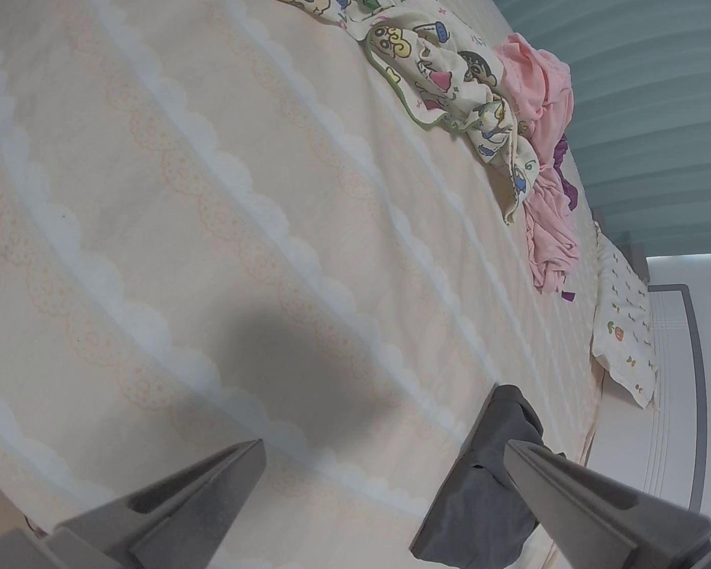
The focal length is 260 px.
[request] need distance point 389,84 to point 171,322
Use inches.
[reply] Around 9 inches.
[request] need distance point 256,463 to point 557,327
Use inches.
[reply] Around 21 inches.
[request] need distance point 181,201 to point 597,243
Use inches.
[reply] Around 53 inches.
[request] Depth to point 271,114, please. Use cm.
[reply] Around 14 centimetres.
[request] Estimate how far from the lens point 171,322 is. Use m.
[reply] Around 0.10 metres.
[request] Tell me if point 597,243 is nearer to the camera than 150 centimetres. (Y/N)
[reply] Y.
